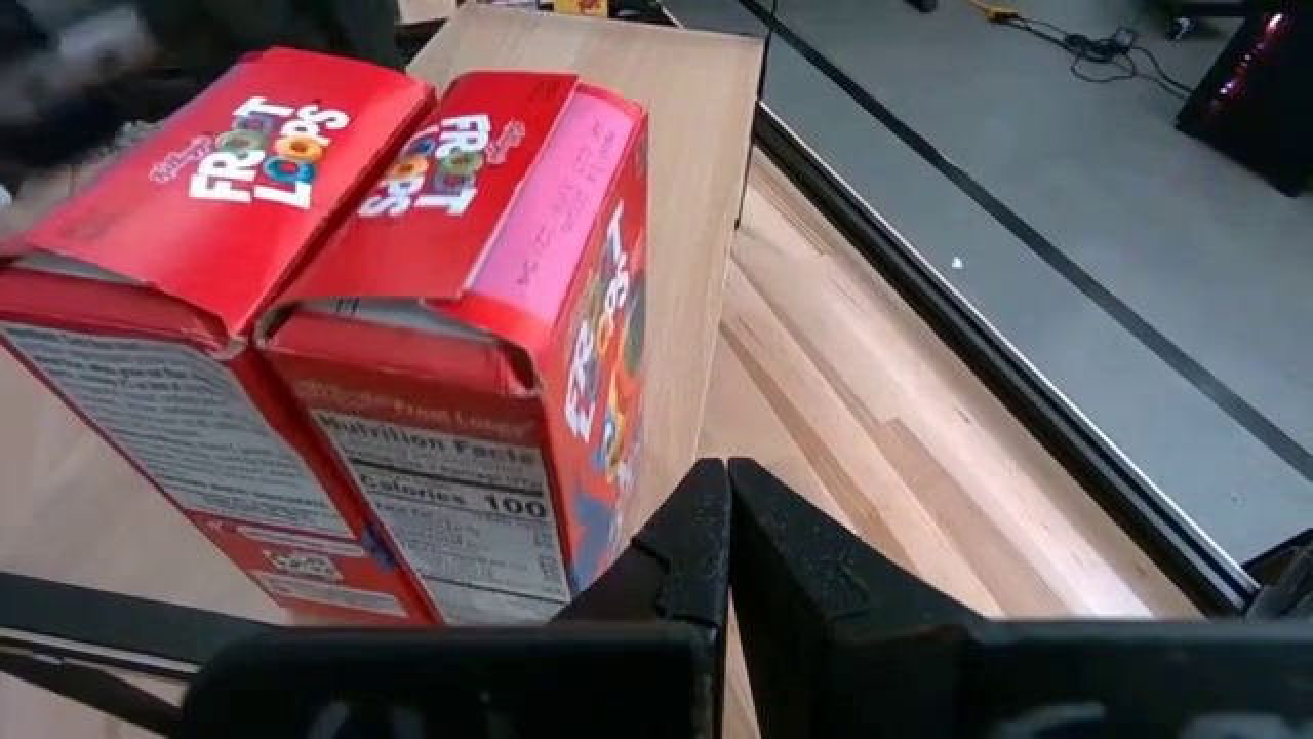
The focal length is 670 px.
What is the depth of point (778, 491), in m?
0.089
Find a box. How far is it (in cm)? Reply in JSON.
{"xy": [454, 349], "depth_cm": 8.7}
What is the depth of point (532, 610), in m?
0.149
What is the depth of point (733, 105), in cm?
36.9
